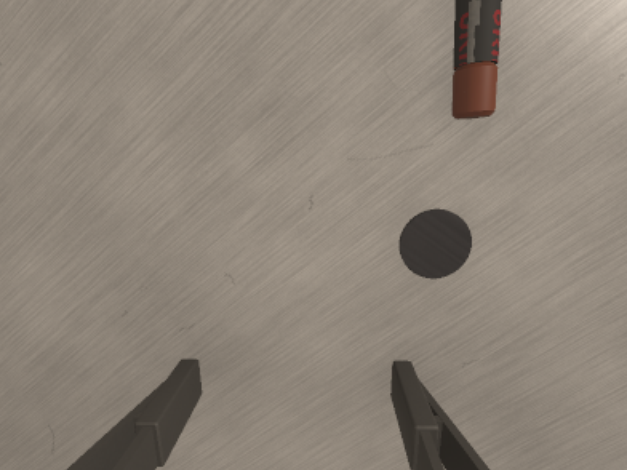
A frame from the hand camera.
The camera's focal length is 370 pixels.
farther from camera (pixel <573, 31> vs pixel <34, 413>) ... pixel <34, 413>
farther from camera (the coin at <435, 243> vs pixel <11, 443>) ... pixel <11, 443>
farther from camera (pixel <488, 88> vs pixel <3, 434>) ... pixel <3, 434>
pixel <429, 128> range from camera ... 10.0 centimeters
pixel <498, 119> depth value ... 9.8 centimeters
